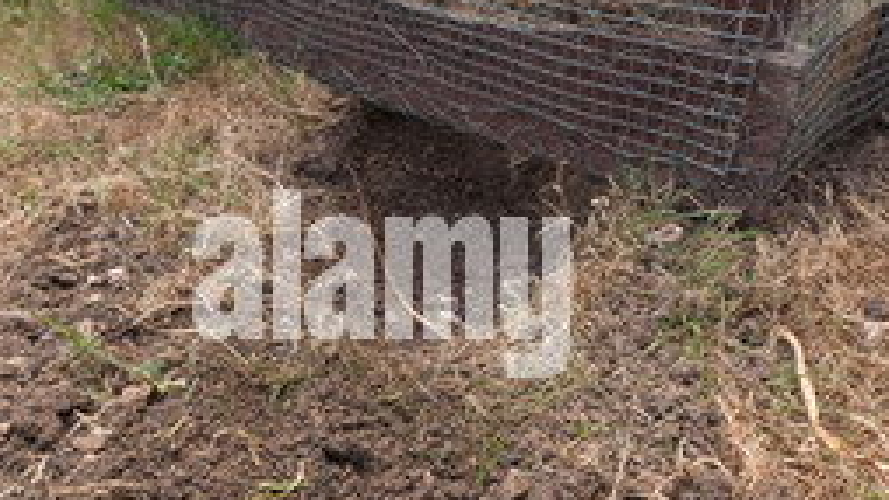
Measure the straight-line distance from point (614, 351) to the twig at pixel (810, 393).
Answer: Roughly 13.9 centimeters in a straight line.
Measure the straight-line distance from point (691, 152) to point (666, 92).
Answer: Roughly 5.3 centimeters in a straight line.
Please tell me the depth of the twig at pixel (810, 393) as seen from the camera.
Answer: The camera is 73.8 centimeters from the twig at pixel (810, 393).
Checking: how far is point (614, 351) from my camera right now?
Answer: Approximately 76.2 centimeters.
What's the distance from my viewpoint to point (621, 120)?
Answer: It's roughly 89.3 centimeters from the lens.
